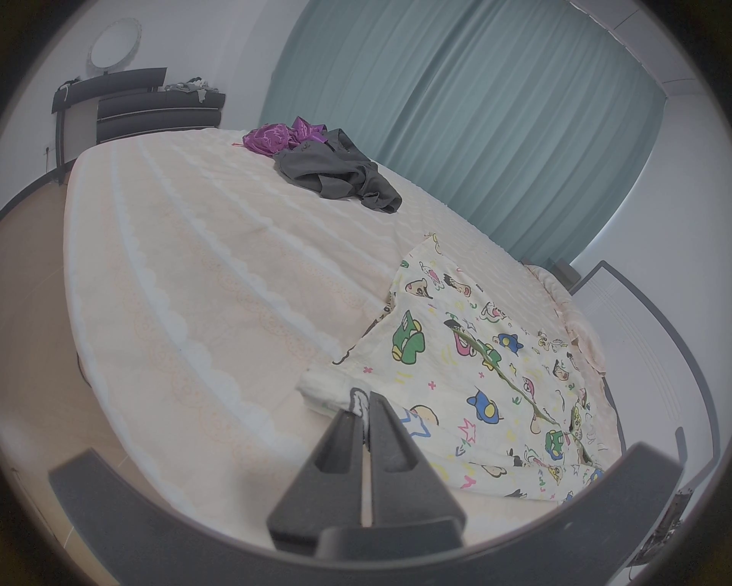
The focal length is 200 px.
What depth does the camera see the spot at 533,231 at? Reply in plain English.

The spot at 533,231 is at a depth of 120.0 centimetres.

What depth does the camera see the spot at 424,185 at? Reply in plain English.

The spot at 424,185 is at a depth of 138.7 centimetres.

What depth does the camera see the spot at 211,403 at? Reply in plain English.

The spot at 211,403 is at a depth of 9.1 centimetres.

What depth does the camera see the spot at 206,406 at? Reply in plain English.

The spot at 206,406 is at a depth of 8.8 centimetres.

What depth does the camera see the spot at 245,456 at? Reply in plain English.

The spot at 245,456 is at a depth of 8.1 centimetres.

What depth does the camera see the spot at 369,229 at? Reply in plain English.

The spot at 369,229 is at a depth of 34.8 centimetres.

